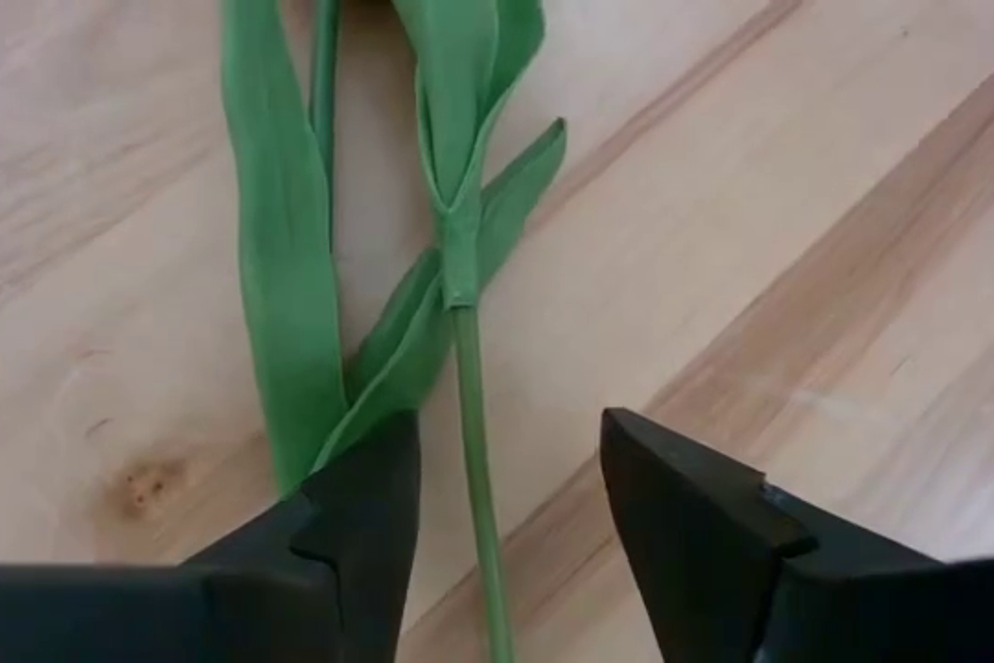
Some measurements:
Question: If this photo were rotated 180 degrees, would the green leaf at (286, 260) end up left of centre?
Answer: no

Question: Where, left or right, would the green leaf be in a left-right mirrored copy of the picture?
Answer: right

